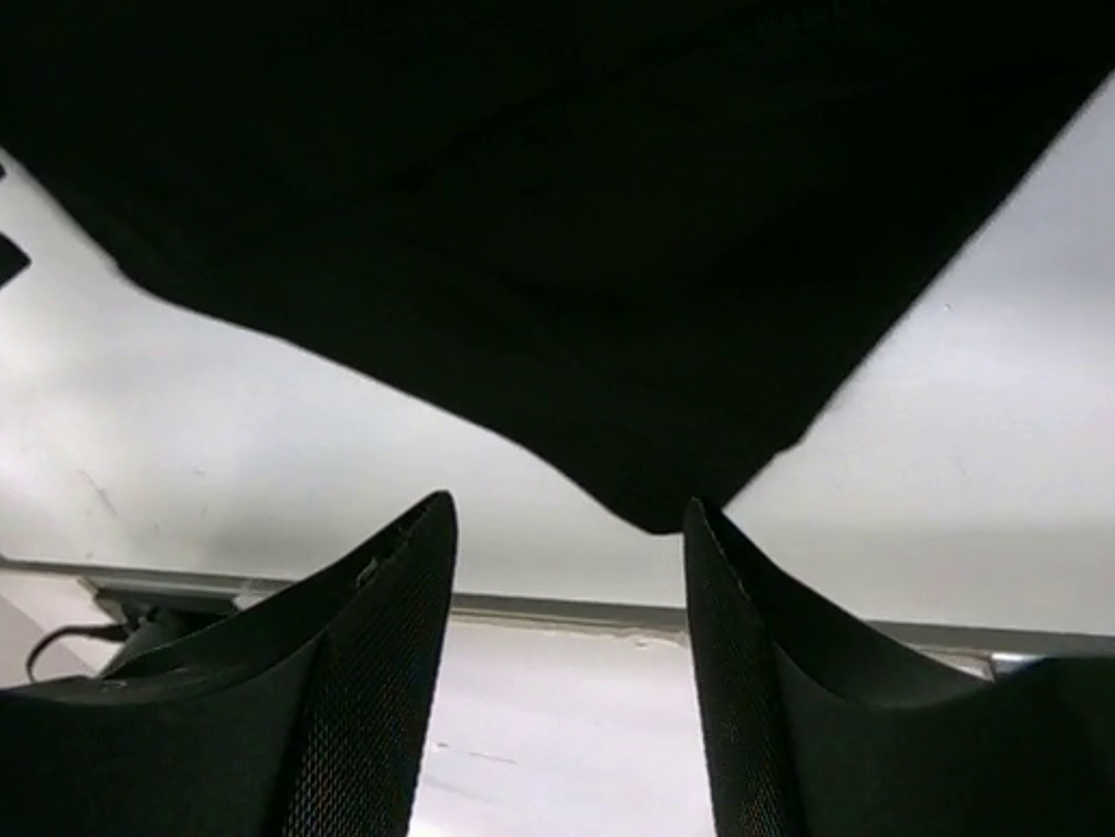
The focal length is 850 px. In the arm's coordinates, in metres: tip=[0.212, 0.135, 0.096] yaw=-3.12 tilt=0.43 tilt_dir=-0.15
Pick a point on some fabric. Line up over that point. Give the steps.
Fabric: at (598, 171)
Spot straight below the gripper: (719, 259)
Error right in the picture ≈ -0.032 m
Error up in the picture ≈ 0.016 m
Picture right, in the arm's axes = (cos(yaw), sin(yaw)) = (cos(-3.12), sin(-3.12)) = (-1.000, -0.022)
Picture up, in the arm's axes = (-sin(yaw), cos(yaw)) = (0.022, -1.000)
Move = error right × picture right + error up × picture up = -0.032 × (-1.000, -0.022) + 0.016 × (0.022, -1.000) = (0.032, -0.015) m
Target = tip + move = (0.212, 0.135) + (0.032, -0.015) = (0.244, 0.120) m
Distance to move = √(0.032² + (-0.015)²) = 0.035 m
Lined up to begin with (within 0.02 m)? 0.035 ≥ 0.02, so no
